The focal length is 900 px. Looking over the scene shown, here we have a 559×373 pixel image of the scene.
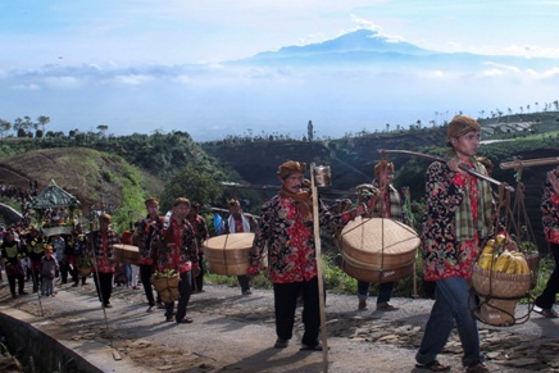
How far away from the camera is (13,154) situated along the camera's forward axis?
7343cm

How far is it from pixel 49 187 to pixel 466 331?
15614mm

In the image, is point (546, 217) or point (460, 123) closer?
point (460, 123)

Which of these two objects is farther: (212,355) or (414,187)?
(414,187)

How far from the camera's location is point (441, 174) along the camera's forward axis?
21.5 ft

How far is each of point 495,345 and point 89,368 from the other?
12.7 ft

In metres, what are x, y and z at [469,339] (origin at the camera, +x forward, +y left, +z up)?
(6.43, -1.37, -1.10)

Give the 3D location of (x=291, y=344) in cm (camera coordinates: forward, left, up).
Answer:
(853, -12, -150)

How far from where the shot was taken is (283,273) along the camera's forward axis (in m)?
8.07

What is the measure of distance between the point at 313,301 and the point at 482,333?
152cm

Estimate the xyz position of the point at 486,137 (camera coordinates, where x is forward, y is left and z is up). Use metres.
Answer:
(41.43, -9.57, 2.25)

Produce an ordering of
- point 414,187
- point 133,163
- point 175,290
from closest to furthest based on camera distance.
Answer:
point 175,290 → point 414,187 → point 133,163

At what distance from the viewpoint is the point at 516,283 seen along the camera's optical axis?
248 inches

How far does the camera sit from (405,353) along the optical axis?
7529 millimetres

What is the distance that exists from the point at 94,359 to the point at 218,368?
1.61m

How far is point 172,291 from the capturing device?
10.8 meters

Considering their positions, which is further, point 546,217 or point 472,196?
point 546,217

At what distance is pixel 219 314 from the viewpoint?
11.4 metres

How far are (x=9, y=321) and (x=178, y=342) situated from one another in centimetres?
563

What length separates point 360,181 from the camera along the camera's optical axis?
163ft

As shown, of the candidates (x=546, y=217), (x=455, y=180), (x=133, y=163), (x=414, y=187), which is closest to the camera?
(x=455, y=180)

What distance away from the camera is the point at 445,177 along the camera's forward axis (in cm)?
653

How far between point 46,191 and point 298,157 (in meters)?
46.9
